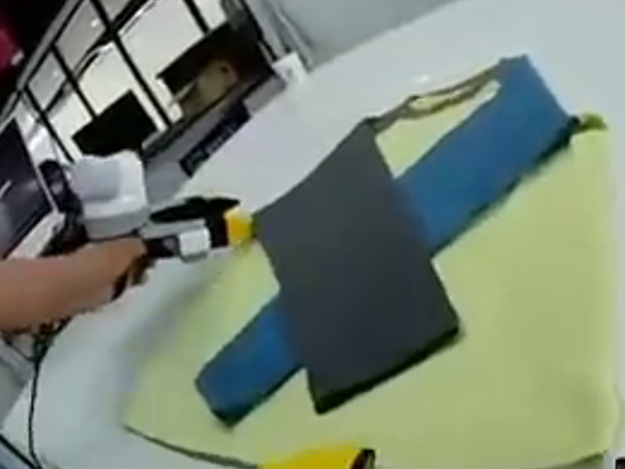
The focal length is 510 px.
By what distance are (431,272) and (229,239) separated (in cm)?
28.6

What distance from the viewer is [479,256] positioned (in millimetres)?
273

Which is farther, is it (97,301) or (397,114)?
(397,114)

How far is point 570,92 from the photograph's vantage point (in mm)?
373

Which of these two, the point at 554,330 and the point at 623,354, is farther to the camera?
the point at 554,330

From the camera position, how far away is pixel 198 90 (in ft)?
9.285

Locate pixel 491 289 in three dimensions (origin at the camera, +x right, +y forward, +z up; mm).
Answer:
(90, 244, -29)

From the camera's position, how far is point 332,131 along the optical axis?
2.296 feet

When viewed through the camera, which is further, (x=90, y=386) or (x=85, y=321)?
(x=85, y=321)

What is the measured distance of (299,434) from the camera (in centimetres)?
25.2

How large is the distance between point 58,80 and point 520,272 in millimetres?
5887

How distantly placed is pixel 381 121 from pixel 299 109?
0.472 m

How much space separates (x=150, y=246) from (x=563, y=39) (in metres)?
0.497

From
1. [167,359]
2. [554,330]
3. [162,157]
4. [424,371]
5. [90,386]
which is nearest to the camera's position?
[554,330]

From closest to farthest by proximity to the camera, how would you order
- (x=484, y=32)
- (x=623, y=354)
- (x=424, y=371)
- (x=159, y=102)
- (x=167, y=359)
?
(x=623, y=354)
(x=424, y=371)
(x=167, y=359)
(x=484, y=32)
(x=159, y=102)

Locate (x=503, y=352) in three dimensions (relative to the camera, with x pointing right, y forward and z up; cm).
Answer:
(8.2, 20.7, -5.3)

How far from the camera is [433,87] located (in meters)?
0.595

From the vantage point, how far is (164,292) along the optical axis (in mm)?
595

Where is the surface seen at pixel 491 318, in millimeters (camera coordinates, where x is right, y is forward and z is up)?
(84, 228, -41)

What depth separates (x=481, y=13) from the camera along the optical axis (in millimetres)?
845

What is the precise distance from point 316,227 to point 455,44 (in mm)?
474

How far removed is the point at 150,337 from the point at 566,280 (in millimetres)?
421

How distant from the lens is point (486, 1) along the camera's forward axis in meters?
0.942
